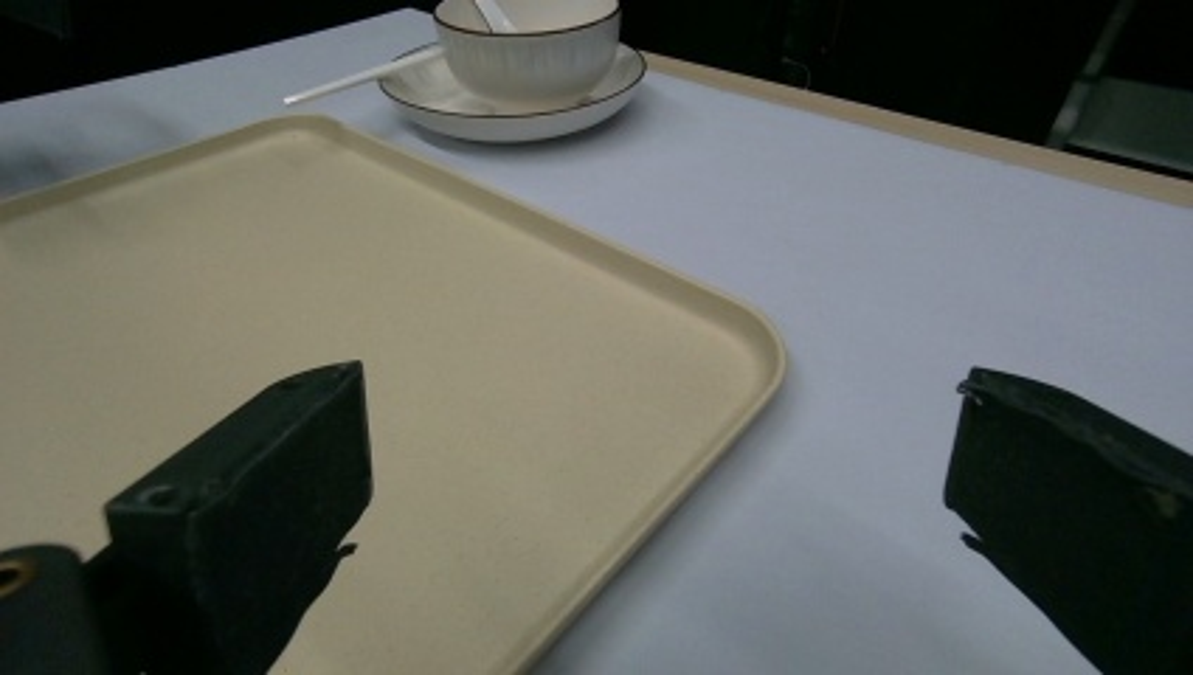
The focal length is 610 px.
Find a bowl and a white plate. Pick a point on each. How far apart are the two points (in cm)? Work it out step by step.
Bowl: at (536, 66), depth ≈ 36.4 cm
White plate: at (448, 113), depth ≈ 36.6 cm
Difference in the image plane ≈ 5.9 cm
Depth difference = 36.6 − 36.4 = 0.2 cm
Straight-line distance = √(difference in the image plane² + depth difference²) = √(5.9² + 0.2²) = 5.9 cm
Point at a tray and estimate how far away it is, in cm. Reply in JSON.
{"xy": [274, 251], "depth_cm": 30.0}
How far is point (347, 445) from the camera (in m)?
0.083
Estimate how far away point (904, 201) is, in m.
0.323
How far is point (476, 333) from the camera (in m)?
0.250
